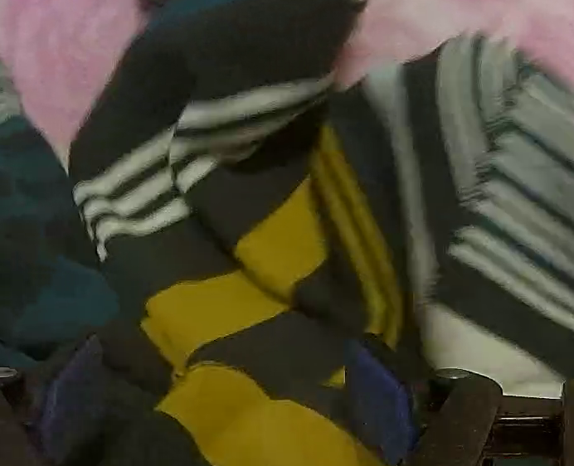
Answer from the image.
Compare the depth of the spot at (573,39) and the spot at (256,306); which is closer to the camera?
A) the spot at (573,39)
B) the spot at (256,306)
B)
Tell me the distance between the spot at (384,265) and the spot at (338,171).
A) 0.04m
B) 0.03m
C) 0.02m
A)
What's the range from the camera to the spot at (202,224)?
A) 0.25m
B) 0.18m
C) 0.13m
A)
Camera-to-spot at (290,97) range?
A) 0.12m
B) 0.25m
B)
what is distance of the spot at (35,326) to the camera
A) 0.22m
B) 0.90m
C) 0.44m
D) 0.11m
A)
